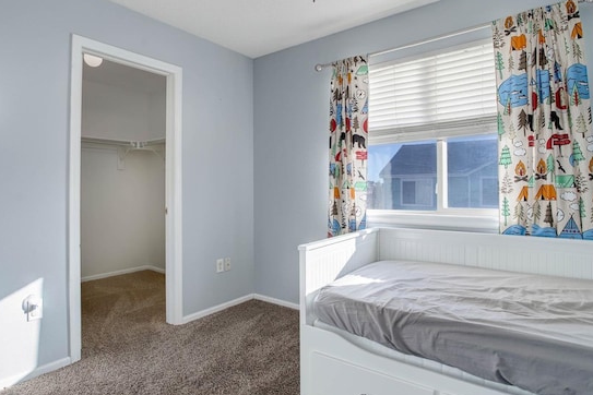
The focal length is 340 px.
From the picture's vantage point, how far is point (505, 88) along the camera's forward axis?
217 cm

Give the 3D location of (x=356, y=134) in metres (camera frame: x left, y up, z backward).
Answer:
(-0.48, 0.51, -2.71)

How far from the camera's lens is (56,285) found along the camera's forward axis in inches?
83.2

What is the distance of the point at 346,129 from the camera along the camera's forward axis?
275 cm

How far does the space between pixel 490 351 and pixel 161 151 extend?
4.29 metres

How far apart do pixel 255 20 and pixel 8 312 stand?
2620 mm

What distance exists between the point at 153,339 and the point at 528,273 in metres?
2.58

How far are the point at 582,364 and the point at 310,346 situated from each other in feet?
3.55

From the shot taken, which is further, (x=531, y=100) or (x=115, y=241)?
(x=115, y=241)

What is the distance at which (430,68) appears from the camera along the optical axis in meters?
2.52

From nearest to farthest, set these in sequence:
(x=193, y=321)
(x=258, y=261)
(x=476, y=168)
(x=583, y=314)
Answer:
(x=583, y=314) < (x=476, y=168) < (x=193, y=321) < (x=258, y=261)

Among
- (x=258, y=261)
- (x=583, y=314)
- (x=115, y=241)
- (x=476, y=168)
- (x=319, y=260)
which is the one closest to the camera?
(x=583, y=314)

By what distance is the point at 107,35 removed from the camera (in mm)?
2353

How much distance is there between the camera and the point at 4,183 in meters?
1.89

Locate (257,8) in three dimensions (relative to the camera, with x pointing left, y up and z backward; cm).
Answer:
(30, 144, -250)

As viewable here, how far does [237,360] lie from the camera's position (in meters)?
2.23

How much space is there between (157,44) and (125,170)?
7.49 feet

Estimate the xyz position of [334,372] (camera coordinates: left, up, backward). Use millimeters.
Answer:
(-183, -851, -1670)

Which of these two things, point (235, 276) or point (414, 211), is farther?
point (235, 276)

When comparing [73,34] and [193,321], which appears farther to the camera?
[193,321]

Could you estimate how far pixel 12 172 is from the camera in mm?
1919

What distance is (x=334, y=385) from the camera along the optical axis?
1.67m

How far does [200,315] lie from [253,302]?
0.59 meters
